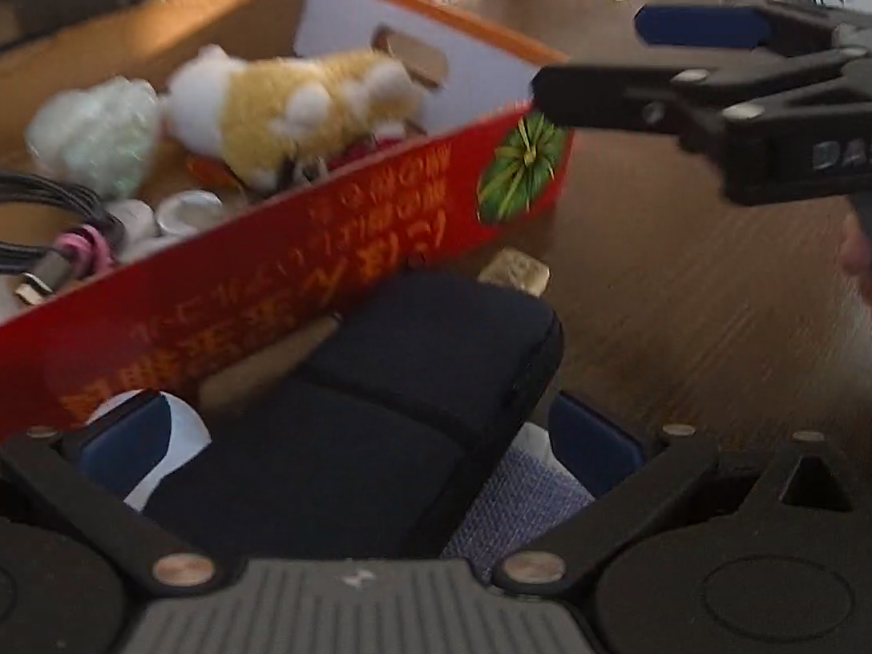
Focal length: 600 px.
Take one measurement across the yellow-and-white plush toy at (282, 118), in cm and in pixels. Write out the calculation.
Physical size ≈ 12.8 cm
Edges: (164, 117), (415, 121)
Apparent size = √((415 - 164)² + (121 - 117)²) = 251 px
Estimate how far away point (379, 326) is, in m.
0.179
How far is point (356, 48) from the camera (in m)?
0.362
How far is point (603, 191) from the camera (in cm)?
29.5
